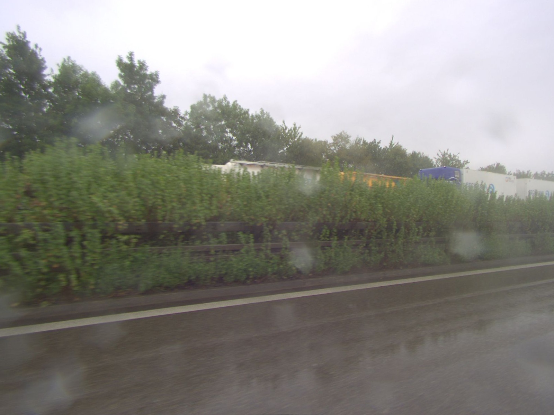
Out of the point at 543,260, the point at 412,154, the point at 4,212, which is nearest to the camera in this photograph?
the point at 4,212

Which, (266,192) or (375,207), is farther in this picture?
(375,207)

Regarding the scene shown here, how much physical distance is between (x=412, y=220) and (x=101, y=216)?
24.2ft

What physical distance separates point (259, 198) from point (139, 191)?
2277mm

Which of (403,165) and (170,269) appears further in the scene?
(403,165)

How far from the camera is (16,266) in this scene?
4.86m

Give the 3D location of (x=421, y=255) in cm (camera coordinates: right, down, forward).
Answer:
(388, 123, 898)

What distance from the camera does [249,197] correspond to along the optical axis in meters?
7.14

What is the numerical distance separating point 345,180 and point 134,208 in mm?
4758

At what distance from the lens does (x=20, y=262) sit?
4914mm

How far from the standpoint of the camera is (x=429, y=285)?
8875mm

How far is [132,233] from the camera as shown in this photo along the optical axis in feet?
19.4

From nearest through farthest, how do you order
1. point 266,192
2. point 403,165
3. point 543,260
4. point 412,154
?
point 266,192 < point 543,260 < point 403,165 < point 412,154

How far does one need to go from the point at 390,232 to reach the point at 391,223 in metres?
0.49

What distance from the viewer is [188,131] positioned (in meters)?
28.7

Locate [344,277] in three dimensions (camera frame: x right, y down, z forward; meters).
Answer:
(1.49, 1.48, 7.48)

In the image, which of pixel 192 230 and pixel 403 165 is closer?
pixel 192 230

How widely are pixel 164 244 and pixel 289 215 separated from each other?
2752mm

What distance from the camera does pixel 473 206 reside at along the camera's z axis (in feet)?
37.1

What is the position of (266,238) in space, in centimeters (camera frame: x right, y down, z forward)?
(-21, 59, 681)

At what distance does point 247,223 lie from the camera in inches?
272

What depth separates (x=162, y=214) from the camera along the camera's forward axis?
19.5 feet

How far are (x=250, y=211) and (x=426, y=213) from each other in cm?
530
